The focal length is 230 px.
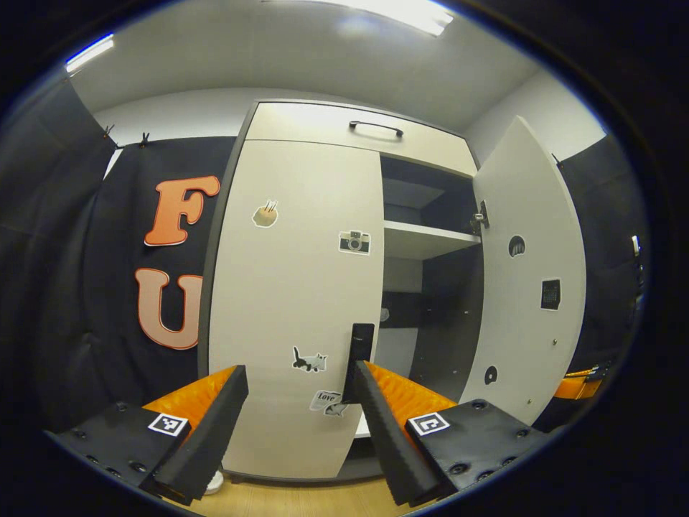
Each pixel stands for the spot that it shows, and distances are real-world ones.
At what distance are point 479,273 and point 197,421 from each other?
1.752 feet

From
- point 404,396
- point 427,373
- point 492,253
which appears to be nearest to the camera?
point 404,396

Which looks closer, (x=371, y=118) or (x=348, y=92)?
(x=371, y=118)

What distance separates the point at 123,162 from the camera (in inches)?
23.80

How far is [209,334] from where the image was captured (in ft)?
0.929

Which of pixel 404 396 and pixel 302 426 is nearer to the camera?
pixel 404 396

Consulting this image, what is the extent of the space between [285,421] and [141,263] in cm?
79.8

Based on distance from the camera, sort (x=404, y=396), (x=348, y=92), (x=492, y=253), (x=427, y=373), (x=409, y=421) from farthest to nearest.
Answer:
(x=348, y=92)
(x=427, y=373)
(x=492, y=253)
(x=404, y=396)
(x=409, y=421)

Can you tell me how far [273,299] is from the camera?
311 mm

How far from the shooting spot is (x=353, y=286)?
33.5 cm

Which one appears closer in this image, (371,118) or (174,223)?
(371,118)

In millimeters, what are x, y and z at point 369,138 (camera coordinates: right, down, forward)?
(63, -271, 405)

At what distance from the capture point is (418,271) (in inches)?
26.83

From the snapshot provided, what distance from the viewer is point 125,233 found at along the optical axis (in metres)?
0.597

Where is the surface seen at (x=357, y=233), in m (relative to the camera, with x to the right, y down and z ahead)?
(0.020, -0.044, 0.353)

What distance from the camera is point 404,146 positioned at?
418 millimetres

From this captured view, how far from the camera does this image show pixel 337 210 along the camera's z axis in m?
0.356

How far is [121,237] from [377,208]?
0.951 m

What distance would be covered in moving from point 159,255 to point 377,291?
2.556ft

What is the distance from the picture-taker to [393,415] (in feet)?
0.269

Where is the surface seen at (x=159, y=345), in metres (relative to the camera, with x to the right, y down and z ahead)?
(-0.667, 0.376, 0.589)

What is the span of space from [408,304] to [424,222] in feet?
0.947

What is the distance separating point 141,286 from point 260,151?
73.3 centimetres
